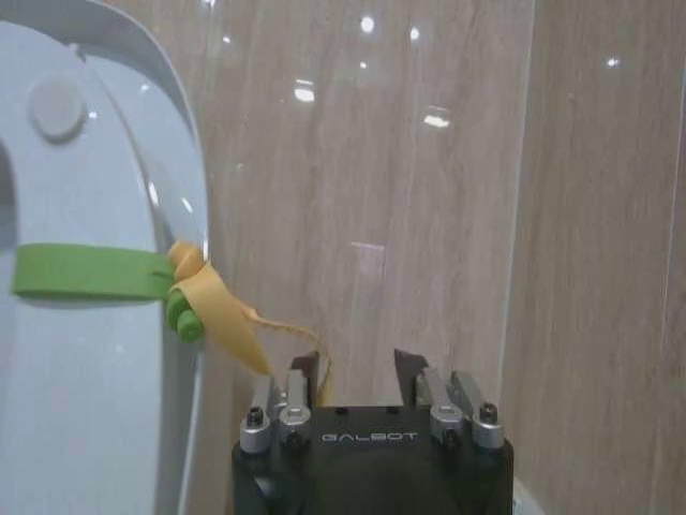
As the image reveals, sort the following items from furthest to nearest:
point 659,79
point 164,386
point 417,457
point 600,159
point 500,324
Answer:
point 500,324
point 600,159
point 659,79
point 164,386
point 417,457

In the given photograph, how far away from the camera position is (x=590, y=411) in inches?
12.58

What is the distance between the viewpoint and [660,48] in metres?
0.29

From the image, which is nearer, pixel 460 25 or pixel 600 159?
pixel 600 159

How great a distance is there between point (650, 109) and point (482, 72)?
0.861ft

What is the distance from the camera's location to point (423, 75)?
521mm

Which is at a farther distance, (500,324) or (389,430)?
(500,324)

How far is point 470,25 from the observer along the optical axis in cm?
52.0

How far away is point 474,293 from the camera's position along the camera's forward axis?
1.680 ft

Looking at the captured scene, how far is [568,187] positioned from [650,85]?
0.367ft

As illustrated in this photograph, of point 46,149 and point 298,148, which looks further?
point 298,148

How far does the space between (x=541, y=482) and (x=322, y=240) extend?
0.36 metres

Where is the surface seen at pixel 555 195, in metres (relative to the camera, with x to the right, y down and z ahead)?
(0.257, -0.058, 0.418)

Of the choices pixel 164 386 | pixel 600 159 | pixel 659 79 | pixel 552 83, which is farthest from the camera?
pixel 552 83

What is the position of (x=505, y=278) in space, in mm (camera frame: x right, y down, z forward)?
(238, 21, 512)

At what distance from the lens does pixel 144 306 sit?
0.19m

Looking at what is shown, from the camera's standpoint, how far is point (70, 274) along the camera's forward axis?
0.19m

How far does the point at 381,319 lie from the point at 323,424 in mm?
386

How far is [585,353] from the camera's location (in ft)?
1.10

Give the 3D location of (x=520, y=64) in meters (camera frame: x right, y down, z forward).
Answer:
(0.265, -0.221, 0.518)

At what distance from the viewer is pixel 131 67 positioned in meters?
0.30

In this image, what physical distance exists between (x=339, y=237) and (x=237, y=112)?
0.21m

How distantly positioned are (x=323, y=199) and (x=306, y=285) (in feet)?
0.33
